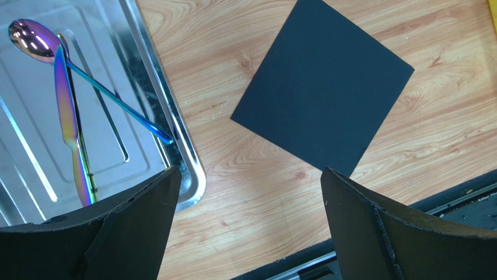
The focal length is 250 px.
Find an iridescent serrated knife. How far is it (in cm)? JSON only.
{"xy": [66, 102], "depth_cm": 31.1}
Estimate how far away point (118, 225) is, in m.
0.081
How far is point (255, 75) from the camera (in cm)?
34.0
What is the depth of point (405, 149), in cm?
38.7
